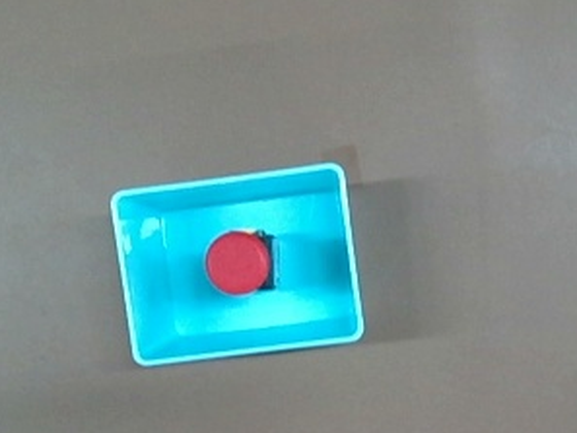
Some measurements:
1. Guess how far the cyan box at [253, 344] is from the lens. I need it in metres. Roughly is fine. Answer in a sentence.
The estimated depth of the cyan box at [253, 344] from the camera is 0.48 m.
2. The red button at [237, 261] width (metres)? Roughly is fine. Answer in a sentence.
The estimated width of the red button at [237, 261] is 0.04 m.
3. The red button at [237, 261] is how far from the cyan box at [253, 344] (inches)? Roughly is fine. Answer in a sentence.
The red button at [237, 261] lies at a distance from the cyan box at [253, 344] of about 2 in.
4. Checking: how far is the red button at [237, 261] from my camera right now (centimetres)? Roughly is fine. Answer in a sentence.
The red button at [237, 261] has a depth from the camera of 45 cm.
